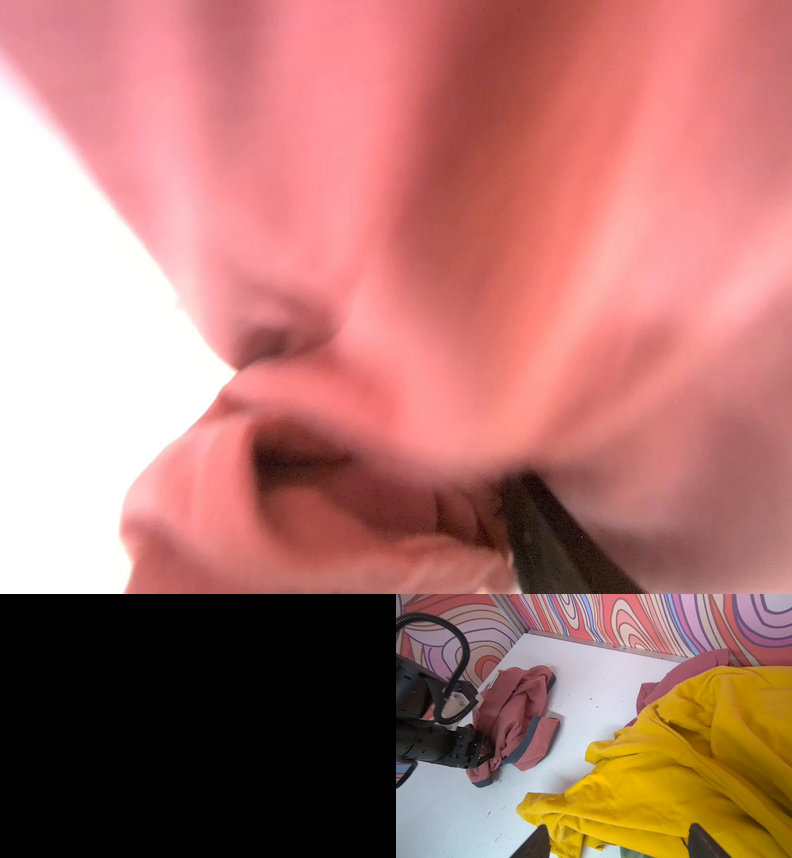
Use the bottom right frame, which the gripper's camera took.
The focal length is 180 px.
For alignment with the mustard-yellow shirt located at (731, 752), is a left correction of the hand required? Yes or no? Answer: No.
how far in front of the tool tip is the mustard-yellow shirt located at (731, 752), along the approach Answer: 9.7 cm more.
